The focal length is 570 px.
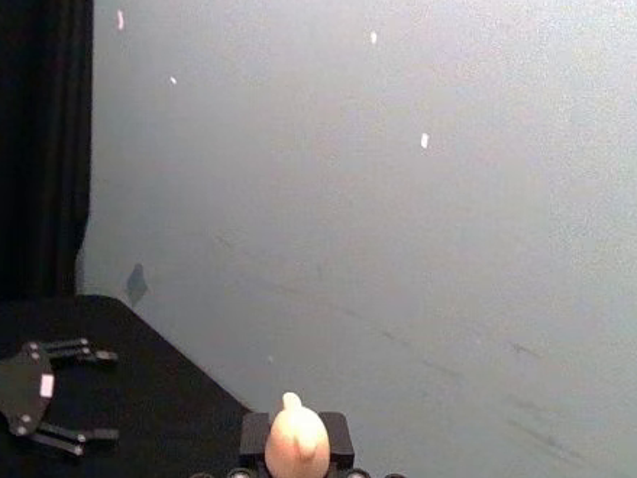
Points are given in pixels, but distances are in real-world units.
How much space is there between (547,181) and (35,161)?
843mm

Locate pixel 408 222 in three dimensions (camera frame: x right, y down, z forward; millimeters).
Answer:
(80, -15, 520)

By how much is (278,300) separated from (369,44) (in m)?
0.290

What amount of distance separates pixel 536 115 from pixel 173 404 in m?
0.496

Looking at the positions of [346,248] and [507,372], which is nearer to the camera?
[507,372]

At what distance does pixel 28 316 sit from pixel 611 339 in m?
0.747

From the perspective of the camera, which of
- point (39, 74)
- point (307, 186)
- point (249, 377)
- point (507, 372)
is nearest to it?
point (507, 372)

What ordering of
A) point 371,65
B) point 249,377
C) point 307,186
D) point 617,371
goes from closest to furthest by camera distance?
point 617,371 → point 371,65 → point 307,186 → point 249,377

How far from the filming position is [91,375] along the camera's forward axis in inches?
27.20

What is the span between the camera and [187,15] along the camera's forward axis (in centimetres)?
74.9

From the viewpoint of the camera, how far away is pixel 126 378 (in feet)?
2.289

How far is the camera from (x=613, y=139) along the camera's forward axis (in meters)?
0.400

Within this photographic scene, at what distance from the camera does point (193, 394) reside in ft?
2.274

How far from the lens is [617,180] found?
0.400m

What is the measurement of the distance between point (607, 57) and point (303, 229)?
0.321 meters

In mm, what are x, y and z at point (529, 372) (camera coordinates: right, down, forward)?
(160, 103, 449)

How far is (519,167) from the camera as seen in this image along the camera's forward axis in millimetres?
447

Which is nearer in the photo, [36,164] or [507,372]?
[507,372]

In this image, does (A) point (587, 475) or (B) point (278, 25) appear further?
(B) point (278, 25)

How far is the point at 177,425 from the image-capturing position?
626 mm

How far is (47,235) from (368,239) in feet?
2.207

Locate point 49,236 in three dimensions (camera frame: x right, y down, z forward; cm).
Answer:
(-47.9, -0.4, 97.7)

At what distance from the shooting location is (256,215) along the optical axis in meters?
0.671
